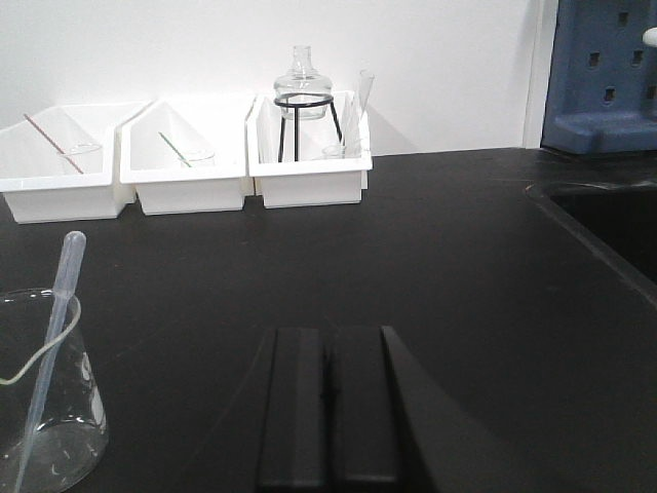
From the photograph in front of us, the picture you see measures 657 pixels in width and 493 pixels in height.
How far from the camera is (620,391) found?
13.33 inches

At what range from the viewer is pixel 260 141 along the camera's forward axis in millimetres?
661

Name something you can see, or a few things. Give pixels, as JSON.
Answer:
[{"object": "clear glass beaker", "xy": [50, 431]}, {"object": "transparent pipette", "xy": [48, 339]}]

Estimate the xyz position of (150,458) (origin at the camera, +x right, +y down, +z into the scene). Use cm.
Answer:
(-10.6, 13.5, 30.2)

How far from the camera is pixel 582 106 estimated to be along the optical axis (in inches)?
31.72

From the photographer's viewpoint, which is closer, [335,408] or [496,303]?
[335,408]

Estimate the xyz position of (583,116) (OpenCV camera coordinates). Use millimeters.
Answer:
(403, -181, 806)

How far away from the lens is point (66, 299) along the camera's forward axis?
0.285m

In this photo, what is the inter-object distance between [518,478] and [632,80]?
2.914ft

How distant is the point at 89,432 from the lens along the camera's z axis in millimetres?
290

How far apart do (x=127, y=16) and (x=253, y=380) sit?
0.783m

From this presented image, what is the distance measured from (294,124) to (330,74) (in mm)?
195

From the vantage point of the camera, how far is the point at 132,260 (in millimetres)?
543

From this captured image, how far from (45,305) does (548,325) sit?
1.184 feet

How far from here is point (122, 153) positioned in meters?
0.622

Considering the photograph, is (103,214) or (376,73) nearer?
(103,214)

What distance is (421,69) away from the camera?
80.3 cm

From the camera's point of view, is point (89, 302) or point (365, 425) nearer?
point (365, 425)
